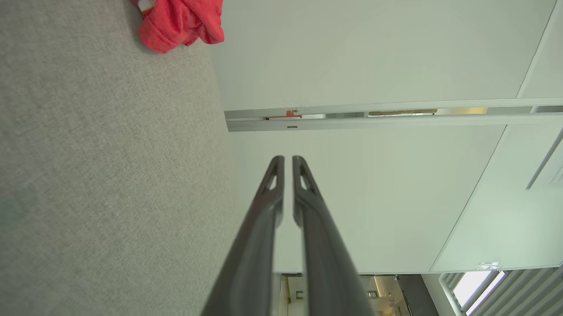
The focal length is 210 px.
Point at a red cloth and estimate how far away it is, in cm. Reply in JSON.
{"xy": [182, 20], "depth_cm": 19.5}
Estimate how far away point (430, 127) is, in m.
0.763
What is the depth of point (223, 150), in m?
0.395
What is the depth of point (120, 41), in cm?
17.0
